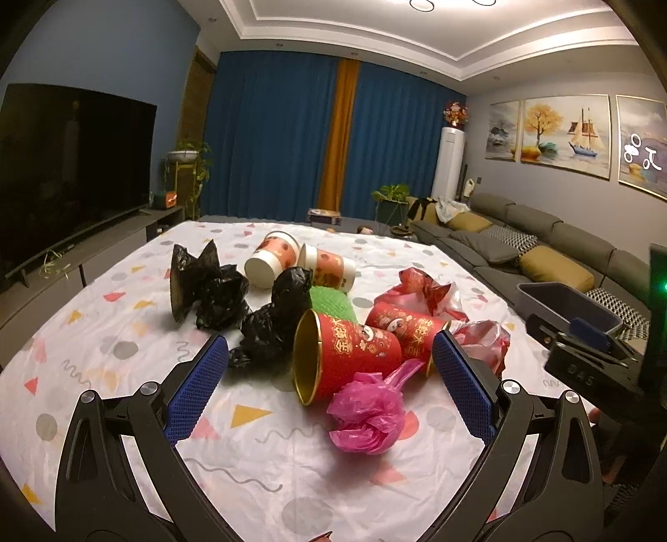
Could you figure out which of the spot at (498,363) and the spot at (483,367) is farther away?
the spot at (498,363)
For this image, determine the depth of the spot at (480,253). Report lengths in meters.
1.79 meters
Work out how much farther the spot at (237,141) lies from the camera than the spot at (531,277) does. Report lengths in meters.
1.49 meters
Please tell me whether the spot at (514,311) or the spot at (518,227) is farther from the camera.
the spot at (518,227)
